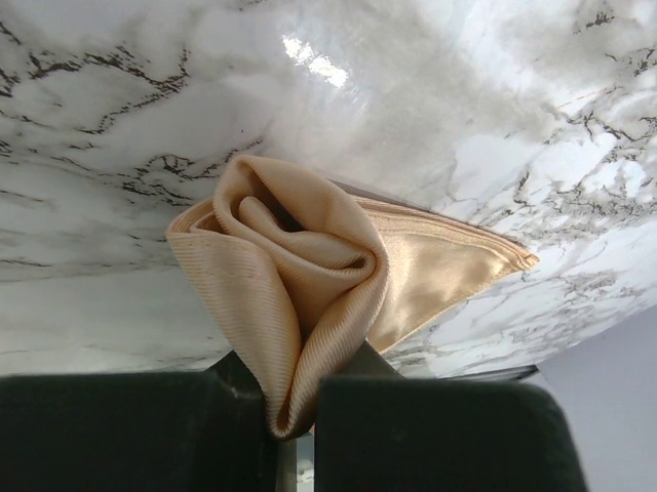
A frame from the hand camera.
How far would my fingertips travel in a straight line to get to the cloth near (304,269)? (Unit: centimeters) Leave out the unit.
6.0
